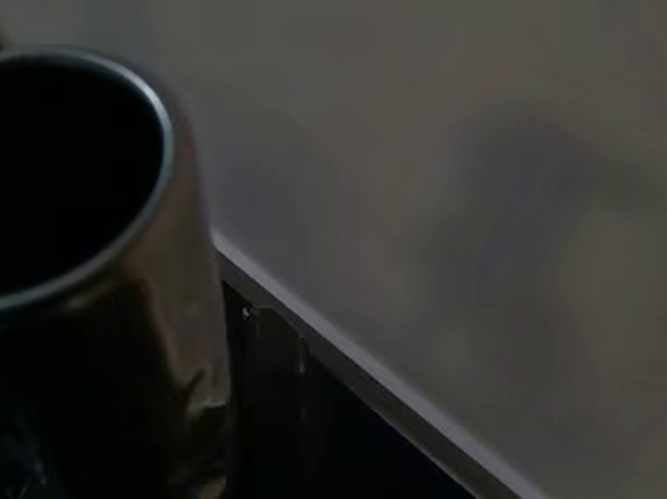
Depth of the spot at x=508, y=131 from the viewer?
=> 36.8 cm
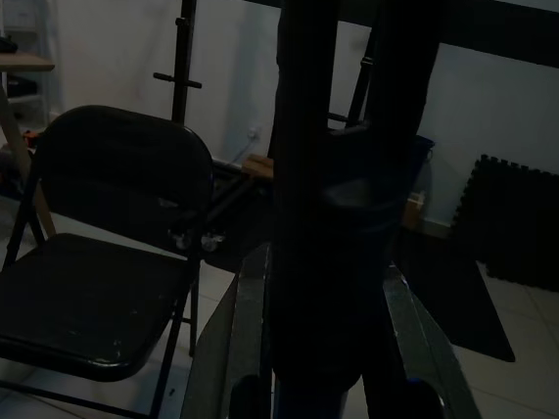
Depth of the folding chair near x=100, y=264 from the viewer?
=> 95.0 cm
